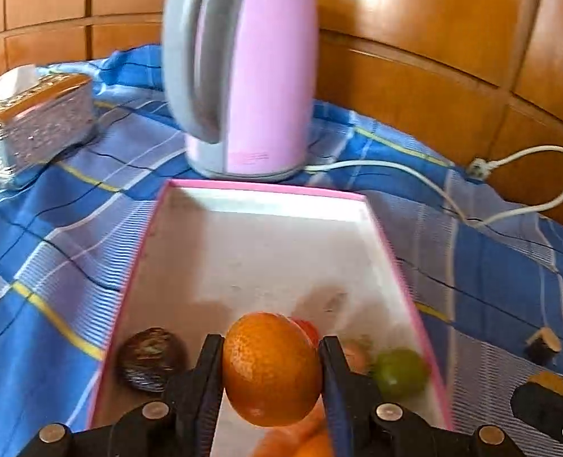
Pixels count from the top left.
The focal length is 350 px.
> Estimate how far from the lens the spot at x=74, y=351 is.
18.5 cm
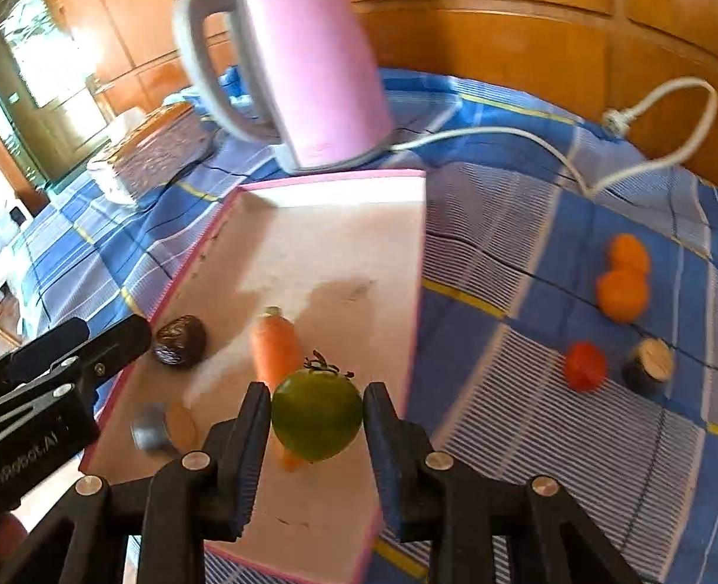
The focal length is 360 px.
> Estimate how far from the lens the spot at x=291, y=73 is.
28.5 cm
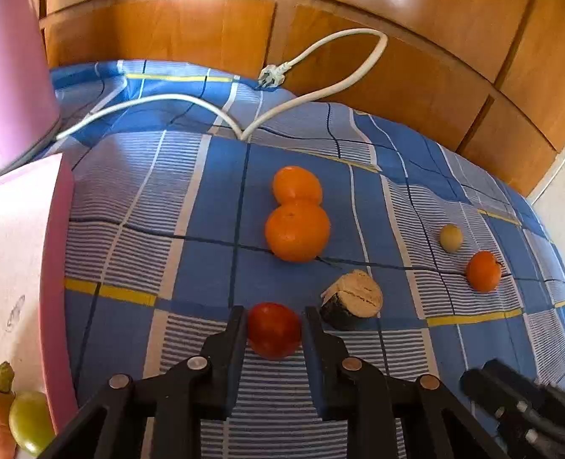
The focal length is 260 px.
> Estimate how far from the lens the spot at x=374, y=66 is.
30.9 cm
